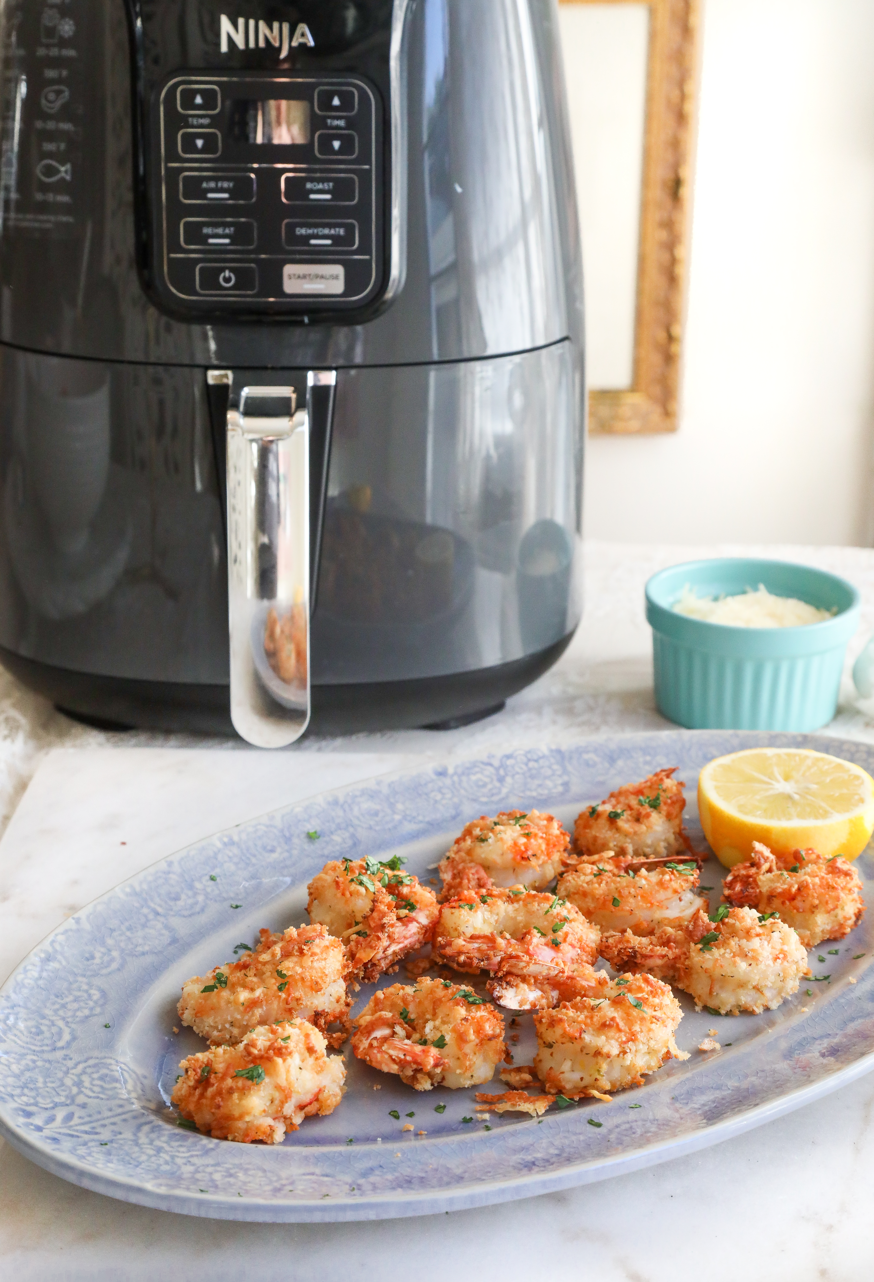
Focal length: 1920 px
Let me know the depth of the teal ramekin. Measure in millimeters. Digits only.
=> 830
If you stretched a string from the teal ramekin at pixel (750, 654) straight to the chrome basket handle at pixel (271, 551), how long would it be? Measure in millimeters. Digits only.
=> 225
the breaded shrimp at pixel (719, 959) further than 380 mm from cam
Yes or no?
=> Yes
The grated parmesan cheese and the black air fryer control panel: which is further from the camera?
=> grated parmesan cheese
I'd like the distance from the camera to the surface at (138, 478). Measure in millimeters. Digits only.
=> 770
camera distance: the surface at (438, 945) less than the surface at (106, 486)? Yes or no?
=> Yes
